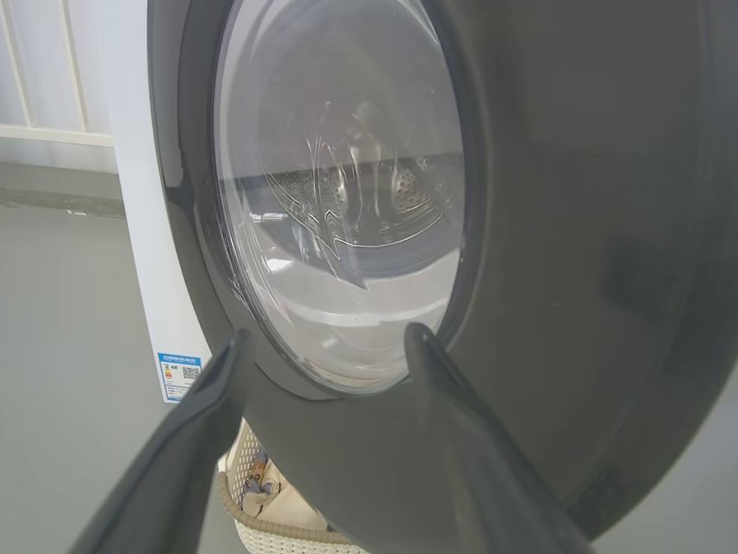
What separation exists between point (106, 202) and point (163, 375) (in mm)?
781

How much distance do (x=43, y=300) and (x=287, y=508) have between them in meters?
0.741

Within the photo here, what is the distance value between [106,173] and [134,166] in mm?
988

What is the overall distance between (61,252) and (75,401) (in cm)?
53.5

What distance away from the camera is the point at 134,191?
43.5 centimetres

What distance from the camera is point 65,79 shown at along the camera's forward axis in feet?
3.219

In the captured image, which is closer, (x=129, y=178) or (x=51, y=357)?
(x=129, y=178)

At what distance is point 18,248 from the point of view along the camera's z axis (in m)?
0.918

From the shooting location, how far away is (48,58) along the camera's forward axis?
3.102ft

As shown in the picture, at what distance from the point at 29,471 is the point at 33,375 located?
0.201 m

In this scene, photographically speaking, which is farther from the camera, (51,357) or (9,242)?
(9,242)

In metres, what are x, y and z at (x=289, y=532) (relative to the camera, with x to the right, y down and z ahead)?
(-0.083, 0.268, 0.395)

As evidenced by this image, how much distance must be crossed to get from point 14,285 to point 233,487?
0.786 metres

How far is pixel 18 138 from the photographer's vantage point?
1051 mm

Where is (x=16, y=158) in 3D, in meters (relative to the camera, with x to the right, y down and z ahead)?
(-1.159, -0.391, 1.125)

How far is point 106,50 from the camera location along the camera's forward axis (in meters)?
0.349

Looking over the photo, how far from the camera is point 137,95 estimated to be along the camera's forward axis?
37.9cm

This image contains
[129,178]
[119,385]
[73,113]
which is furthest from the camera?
[73,113]

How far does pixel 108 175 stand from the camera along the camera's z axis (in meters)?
1.168

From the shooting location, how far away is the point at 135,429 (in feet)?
1.916

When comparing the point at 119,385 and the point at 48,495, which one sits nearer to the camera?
the point at 48,495

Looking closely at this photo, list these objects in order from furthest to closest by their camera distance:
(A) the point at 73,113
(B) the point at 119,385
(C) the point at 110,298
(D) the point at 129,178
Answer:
(A) the point at 73,113
(C) the point at 110,298
(B) the point at 119,385
(D) the point at 129,178

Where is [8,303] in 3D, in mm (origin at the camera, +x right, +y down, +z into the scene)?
(-783, 59, 749)
